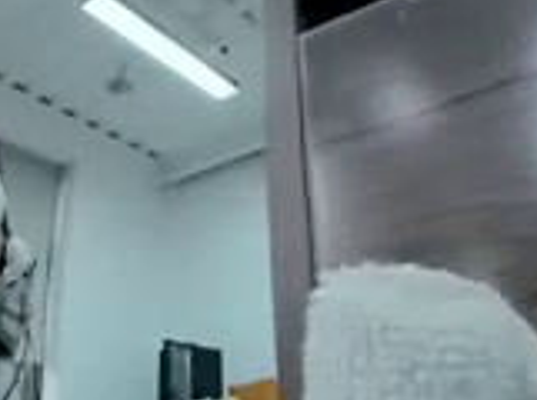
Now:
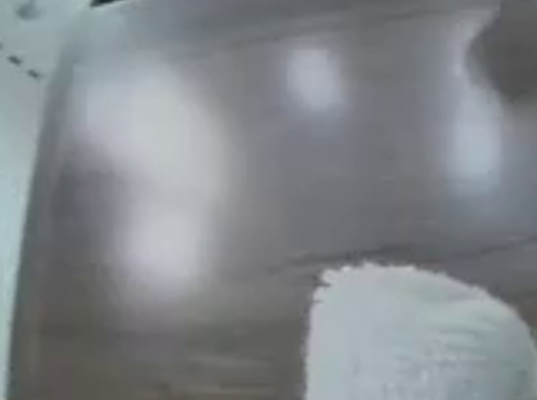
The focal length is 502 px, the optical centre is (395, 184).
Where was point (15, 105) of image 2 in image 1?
[123, 176]
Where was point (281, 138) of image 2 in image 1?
out of view
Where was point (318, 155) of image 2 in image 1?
out of view
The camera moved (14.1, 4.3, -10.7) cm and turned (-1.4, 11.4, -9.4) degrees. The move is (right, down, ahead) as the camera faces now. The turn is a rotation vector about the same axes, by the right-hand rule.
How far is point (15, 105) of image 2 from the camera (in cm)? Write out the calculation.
Same point in image 1: (123, 176)
Lens distortion: too large to triangulate
Depth by eye ≈ 410.6 cm
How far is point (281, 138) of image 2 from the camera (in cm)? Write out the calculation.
Same point in image 1: out of view, so can't triangulate
Depth by eye ≈ 26.3 cm
